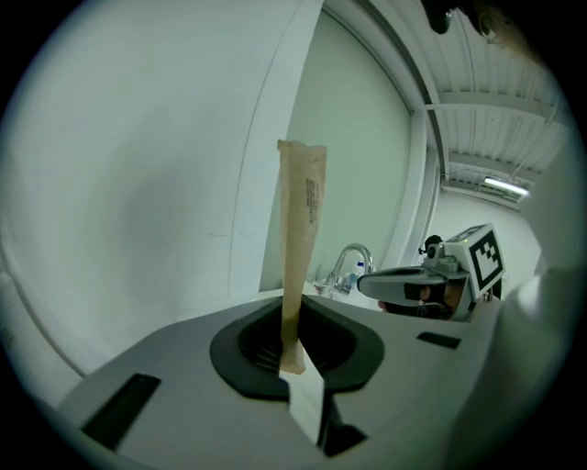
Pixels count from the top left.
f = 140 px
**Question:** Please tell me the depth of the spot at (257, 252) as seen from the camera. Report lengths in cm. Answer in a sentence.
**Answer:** Looking through the camera, the spot at (257, 252) is about 36.8 cm away.

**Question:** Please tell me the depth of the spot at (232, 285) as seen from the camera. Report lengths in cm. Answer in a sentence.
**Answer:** Looking through the camera, the spot at (232, 285) is about 35.5 cm away.

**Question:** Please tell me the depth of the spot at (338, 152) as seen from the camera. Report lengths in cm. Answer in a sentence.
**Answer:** Looking through the camera, the spot at (338, 152) is about 60.2 cm away.

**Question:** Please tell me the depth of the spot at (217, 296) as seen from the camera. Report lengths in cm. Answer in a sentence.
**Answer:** Looking through the camera, the spot at (217, 296) is about 33.9 cm away.

